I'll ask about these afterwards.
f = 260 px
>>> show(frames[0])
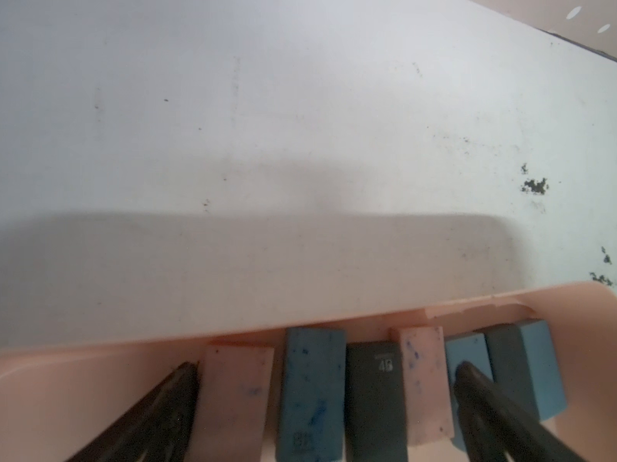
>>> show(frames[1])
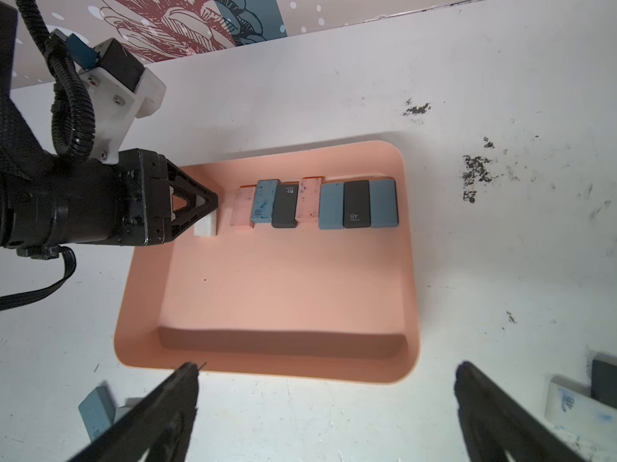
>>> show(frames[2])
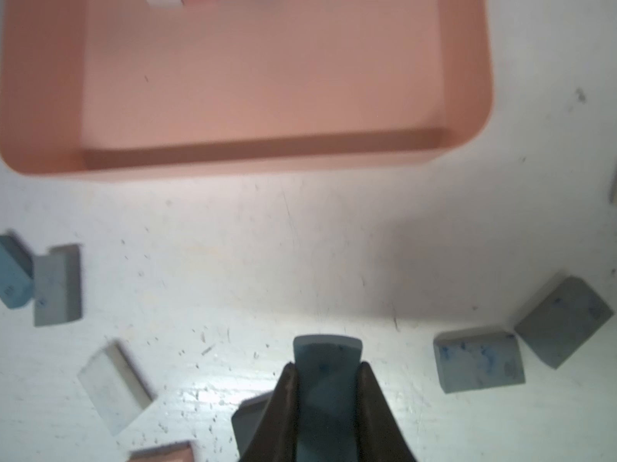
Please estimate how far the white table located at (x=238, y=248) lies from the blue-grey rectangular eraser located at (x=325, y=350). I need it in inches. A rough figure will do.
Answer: Roughly 4 inches.
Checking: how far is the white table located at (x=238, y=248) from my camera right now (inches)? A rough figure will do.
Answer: Roughly 7 inches.
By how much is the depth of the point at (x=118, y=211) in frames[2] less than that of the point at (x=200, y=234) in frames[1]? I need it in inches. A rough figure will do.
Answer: 4 inches.
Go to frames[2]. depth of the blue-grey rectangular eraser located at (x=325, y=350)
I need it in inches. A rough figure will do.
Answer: Roughly 3 inches.
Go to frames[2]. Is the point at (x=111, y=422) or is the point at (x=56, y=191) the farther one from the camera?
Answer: The point at (x=56, y=191).
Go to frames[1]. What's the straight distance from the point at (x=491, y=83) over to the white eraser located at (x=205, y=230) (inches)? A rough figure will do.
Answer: Roughly 13 inches.
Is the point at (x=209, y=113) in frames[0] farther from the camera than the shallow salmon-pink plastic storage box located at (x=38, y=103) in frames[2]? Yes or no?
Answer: No.
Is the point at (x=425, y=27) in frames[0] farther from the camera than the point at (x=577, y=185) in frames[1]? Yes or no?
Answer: No.
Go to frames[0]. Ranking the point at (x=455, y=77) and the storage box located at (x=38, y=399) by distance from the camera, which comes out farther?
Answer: The point at (x=455, y=77).
